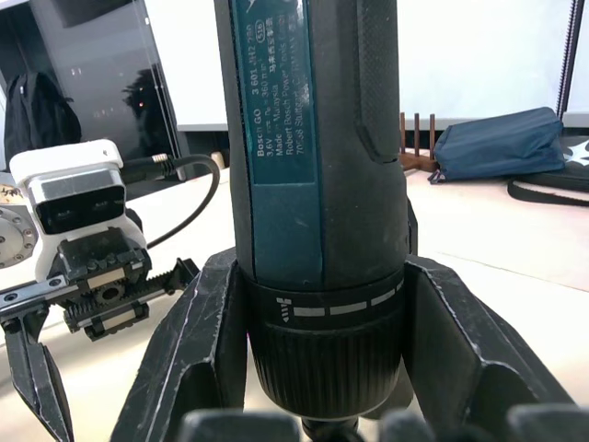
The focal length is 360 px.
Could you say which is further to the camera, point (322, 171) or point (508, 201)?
point (508, 201)

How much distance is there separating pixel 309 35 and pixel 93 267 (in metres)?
0.18

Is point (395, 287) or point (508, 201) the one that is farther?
point (508, 201)

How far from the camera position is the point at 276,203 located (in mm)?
69

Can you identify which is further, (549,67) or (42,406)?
(549,67)

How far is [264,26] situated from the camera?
64 mm

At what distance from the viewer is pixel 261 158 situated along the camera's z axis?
0.223 feet

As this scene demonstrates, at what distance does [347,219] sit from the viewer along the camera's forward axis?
6.7 centimetres

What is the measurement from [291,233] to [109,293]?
0.18 meters

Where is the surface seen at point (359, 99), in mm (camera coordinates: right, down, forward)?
(11, -22, 65)

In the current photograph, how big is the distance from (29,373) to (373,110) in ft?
0.58

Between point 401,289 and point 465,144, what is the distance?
21.63 inches

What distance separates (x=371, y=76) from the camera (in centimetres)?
6.6

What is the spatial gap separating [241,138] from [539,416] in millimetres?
63

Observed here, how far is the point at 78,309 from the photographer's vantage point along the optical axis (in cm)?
20.1

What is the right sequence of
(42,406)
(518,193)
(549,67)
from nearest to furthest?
1. (42,406)
2. (518,193)
3. (549,67)

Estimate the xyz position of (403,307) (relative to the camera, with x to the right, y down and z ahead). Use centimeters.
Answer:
(2.4, 2.0, 8.0)

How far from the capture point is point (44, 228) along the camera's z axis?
6.87 inches

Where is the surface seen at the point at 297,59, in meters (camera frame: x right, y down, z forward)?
(0.000, -0.028, 0.063)

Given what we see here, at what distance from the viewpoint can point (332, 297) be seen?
69 mm

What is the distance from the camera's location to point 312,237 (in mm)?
67

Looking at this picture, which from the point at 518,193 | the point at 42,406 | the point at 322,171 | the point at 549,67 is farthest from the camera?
the point at 549,67

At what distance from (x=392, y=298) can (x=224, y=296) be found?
0.03 metres
